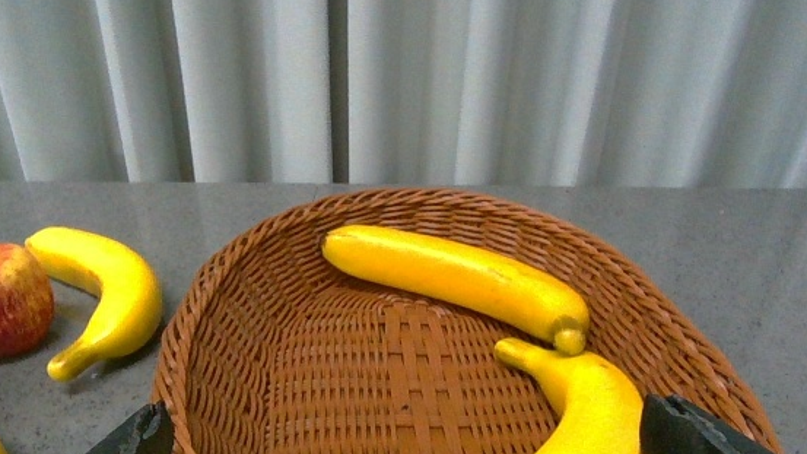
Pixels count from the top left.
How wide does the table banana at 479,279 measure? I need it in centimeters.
4 centimeters
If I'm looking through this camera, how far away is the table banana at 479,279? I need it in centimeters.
That's 36 centimeters.
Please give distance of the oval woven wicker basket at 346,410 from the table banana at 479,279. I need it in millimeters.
121 millimeters
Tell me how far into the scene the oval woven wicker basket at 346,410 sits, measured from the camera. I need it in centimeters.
That's 31 centimeters.
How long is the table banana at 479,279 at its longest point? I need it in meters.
I'd say 0.18 meters.
